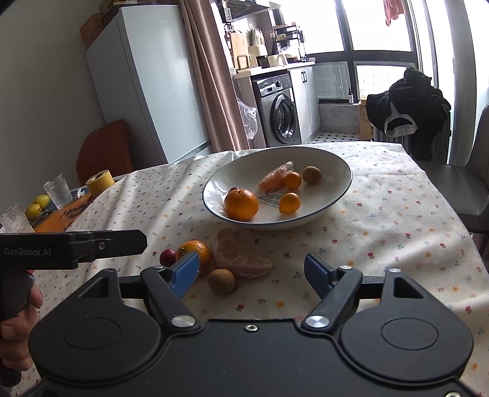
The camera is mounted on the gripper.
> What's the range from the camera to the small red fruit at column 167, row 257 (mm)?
242 mm
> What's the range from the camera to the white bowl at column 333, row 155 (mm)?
324 mm
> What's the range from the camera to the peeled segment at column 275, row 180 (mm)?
331 mm
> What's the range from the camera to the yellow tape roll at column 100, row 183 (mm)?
510 mm
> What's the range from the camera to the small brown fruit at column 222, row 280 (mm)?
202 mm
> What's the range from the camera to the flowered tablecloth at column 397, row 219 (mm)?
232 mm
